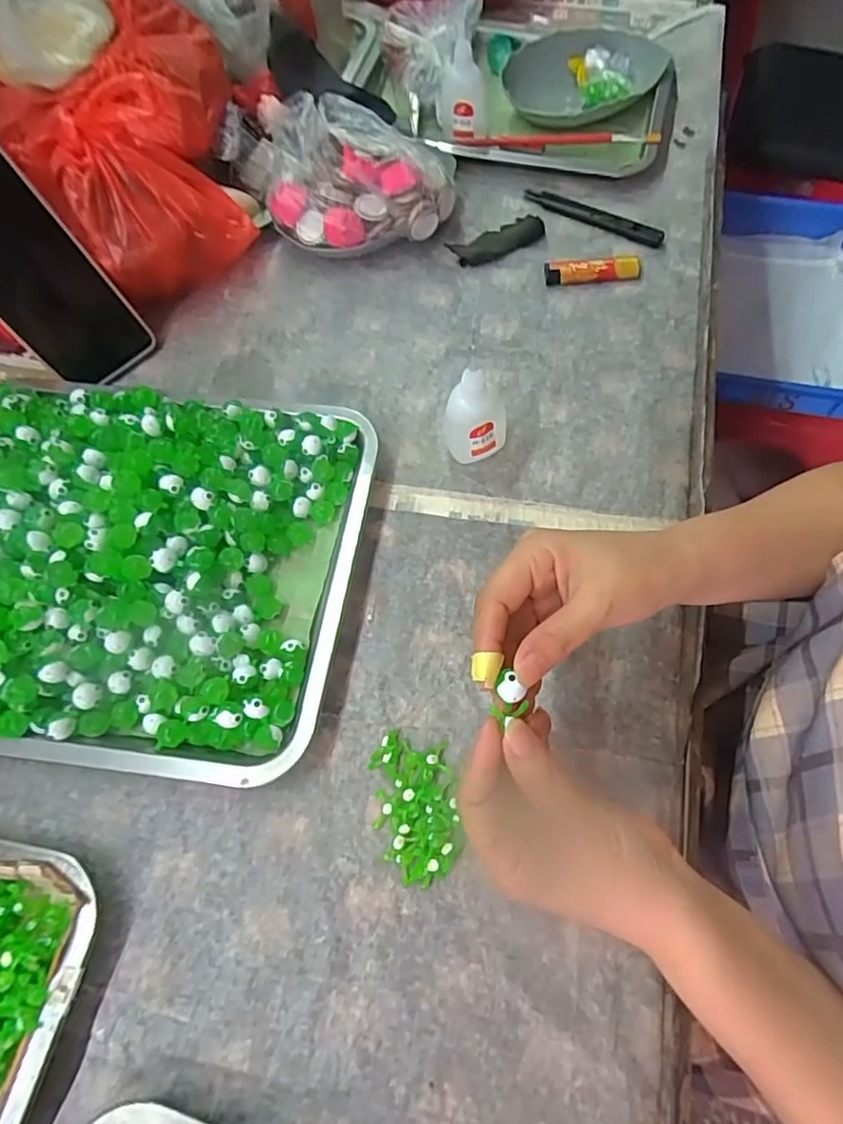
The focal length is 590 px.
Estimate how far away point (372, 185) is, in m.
0.463
